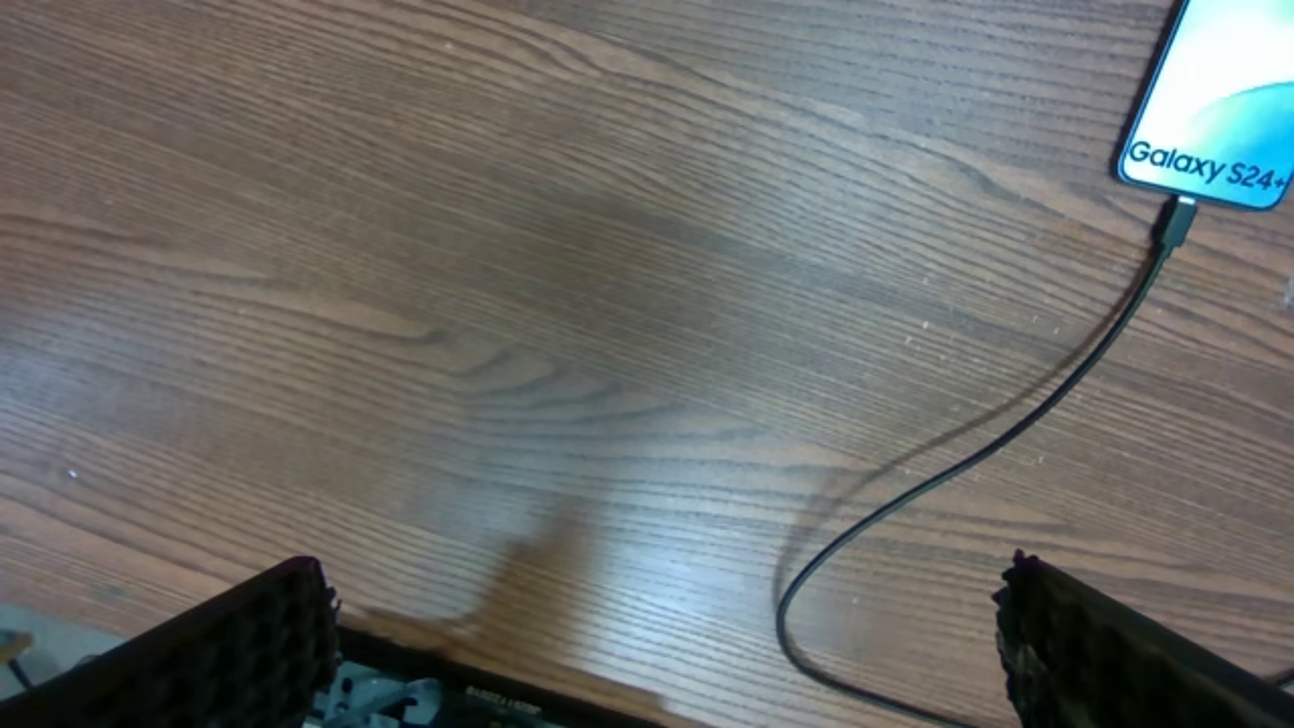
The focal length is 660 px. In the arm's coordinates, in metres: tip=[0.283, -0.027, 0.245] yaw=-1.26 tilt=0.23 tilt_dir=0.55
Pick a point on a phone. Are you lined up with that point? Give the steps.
Phone: at (1210, 138)
Where the gripper would land: (674, 316)
Offset right in the image ≈ 0.243 m
Offset up in the image ≈ 0.089 m
Image right, in the arm's axes = (cos(yaw), sin(yaw)) = (cos(-1.26), sin(-1.26)) = (0.306, -0.952)
Image up, in the arm's axes = (-sin(yaw), cos(yaw)) = (0.952, 0.306)
Move = offset right × image right + offset up × image up = 0.243 × (0.306, -0.952) + 0.089 × (0.952, 0.306) = (0.159, -0.204) m
New position = tip + move = (0.283, -0.027) + (0.159, -0.204) = (0.442, -0.231) m
Length of the move = √(0.159² + (-0.204)²) = 0.259 m
Lined up (within 0.02 m)? 0.259 ≥ 0.02, so no
